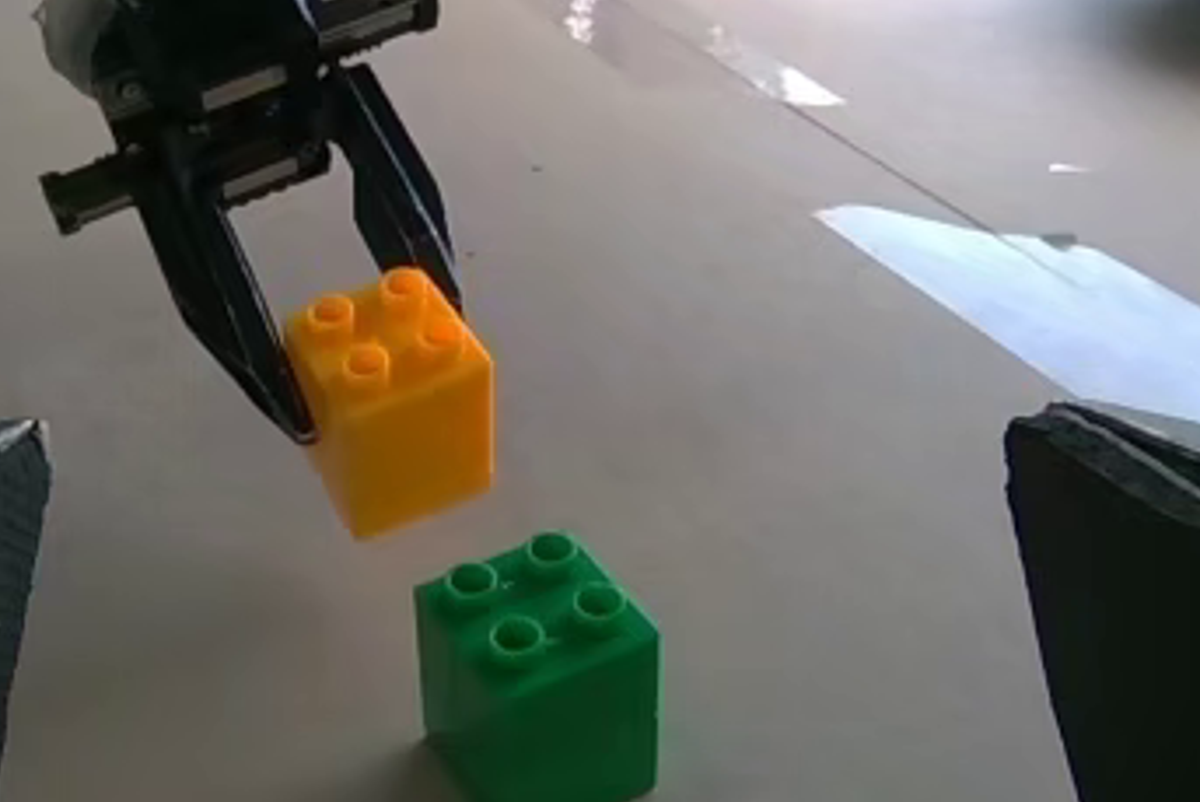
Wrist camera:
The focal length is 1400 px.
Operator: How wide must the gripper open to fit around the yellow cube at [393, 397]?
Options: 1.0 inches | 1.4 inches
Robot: 1.4 inches
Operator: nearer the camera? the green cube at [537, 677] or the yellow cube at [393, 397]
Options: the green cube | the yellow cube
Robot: the green cube
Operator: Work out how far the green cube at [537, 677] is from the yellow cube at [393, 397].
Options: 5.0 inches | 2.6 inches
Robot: 2.6 inches
